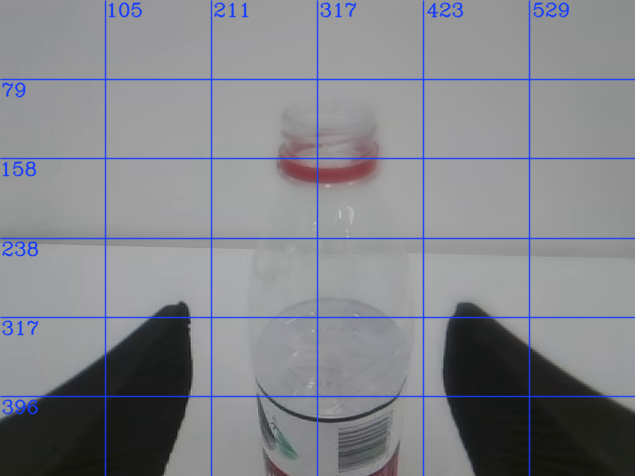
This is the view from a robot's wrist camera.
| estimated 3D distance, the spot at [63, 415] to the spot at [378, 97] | 37.0cm |
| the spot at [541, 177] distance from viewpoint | 43.5cm |
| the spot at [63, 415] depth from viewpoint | 7.1cm |
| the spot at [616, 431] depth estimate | 6.8cm |
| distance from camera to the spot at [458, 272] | 44.1cm |
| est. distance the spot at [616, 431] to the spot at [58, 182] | 49.8cm |
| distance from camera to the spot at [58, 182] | 46.7cm |
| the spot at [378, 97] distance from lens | 40.7cm |
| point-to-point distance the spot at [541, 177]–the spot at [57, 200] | 45.5cm |
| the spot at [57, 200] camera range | 47.8cm |
